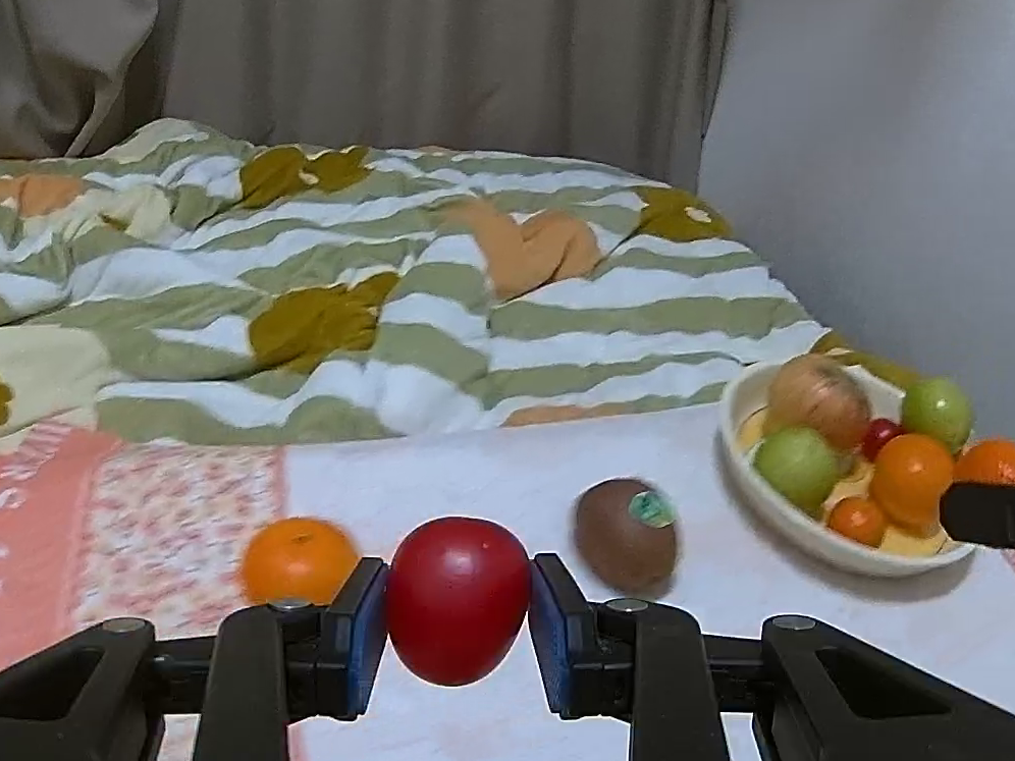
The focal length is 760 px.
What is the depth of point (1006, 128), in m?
0.764
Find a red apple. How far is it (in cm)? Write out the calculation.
Pixel: (459, 578)
Edge pixels: (446, 684), (467, 517)
Apparent span = sqrt((467 - 446)^2 + (684 - 517)^2) = 168 px
Real span ≈ 3.3 cm
Depth = focal length * real span / apparent span = 760 * 3.3 / 168 = 14.9 cm
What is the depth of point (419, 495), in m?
0.419
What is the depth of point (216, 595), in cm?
34.7
